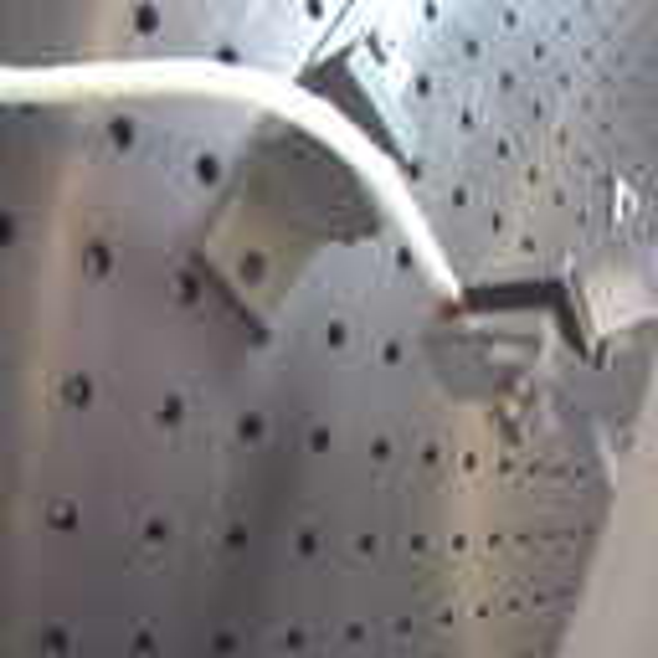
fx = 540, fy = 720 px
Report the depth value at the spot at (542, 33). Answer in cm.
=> 24 centimetres.
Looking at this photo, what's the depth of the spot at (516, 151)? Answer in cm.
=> 22 centimetres.
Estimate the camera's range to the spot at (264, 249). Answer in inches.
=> 6 inches.
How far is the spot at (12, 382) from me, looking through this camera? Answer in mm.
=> 111 millimetres.
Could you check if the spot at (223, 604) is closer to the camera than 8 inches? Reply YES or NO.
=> YES.
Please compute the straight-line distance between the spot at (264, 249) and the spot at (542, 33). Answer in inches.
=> 7 inches.
